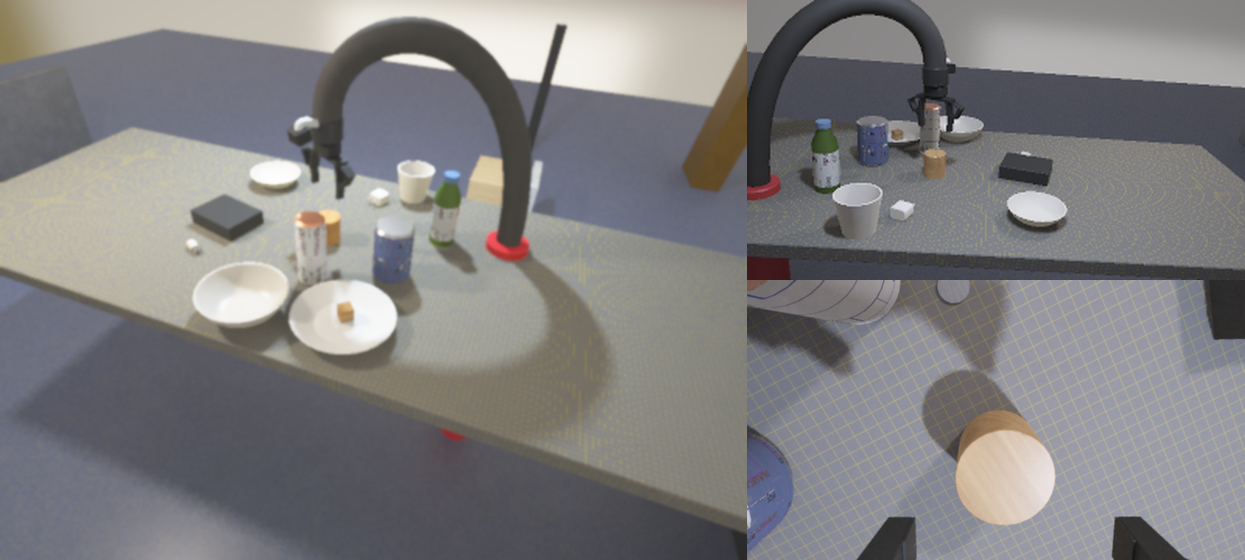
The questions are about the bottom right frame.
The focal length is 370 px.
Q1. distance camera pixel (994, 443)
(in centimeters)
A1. 18.4 cm

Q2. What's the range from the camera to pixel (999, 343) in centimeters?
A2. 23.1 cm

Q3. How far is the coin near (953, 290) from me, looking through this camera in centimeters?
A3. 22.1 cm

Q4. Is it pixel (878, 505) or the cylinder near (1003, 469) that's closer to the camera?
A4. the cylinder near (1003, 469)

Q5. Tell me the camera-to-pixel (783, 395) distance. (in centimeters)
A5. 22.9 cm

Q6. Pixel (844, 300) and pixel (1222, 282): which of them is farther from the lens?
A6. pixel (1222, 282)

